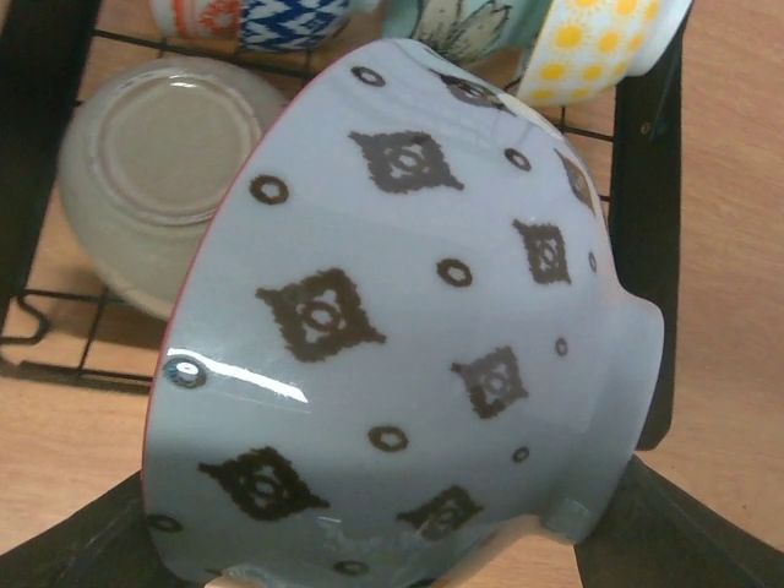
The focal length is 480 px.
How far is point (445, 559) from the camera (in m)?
0.052
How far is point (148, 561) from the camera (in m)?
0.067
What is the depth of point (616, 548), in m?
0.072
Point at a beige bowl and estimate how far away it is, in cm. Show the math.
Position in the image: (153, 150)
Edges: (94, 265), (208, 59)
Span in pixels = √((208 - 94)² + (265 - 59)²) = 235 px
Actual span ≈ 8.8 cm
Distance from the camera = focal length · actual span / span in pixels = 480 · 8.8 / 235 = 18.0 cm
